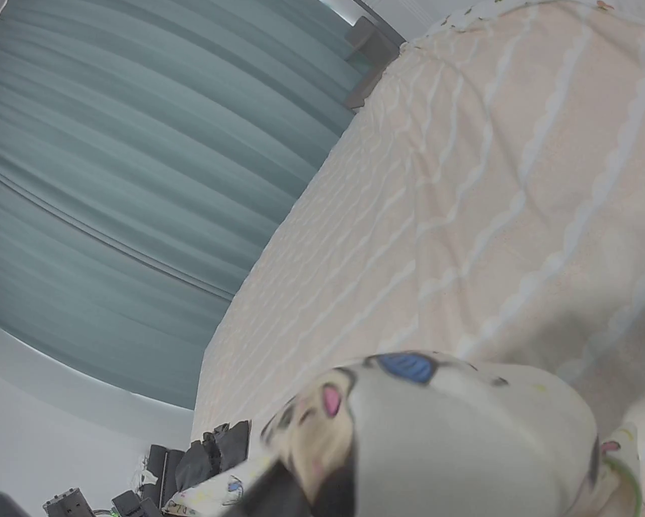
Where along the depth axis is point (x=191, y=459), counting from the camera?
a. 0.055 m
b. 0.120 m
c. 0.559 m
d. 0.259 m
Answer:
c
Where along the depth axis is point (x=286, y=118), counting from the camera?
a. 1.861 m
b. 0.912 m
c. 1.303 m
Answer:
c
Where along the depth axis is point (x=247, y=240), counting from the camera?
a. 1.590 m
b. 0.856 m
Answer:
a
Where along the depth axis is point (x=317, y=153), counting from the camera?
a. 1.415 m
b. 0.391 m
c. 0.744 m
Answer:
a
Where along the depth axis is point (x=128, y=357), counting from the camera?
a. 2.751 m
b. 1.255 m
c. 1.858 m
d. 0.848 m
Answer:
c
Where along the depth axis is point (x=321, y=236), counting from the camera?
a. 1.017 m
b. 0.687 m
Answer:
b
